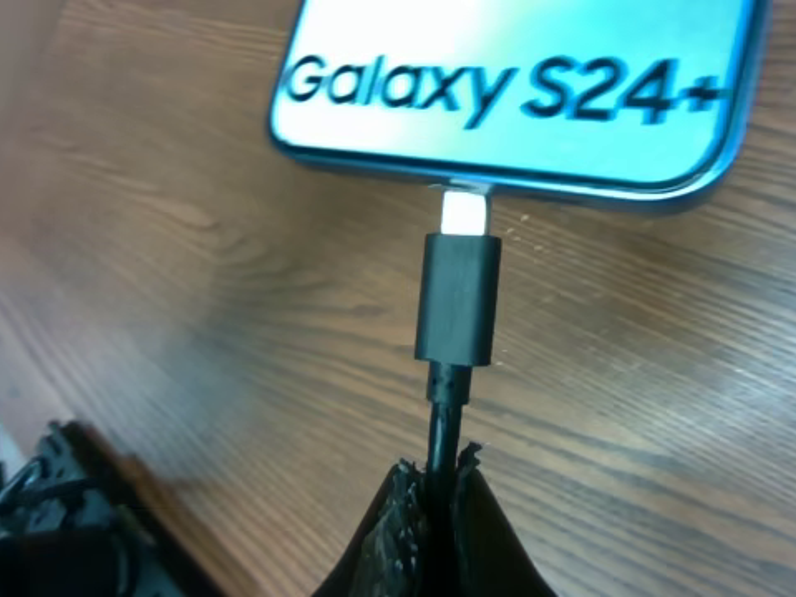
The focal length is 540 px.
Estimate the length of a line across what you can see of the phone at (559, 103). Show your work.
True size ~ 7.3 cm
Opposite edges: (272, 103), (750, 103)
Size in the image = 750 - 272 = 478 px
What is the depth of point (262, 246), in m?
0.388
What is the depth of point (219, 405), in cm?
37.2
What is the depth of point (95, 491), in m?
0.372
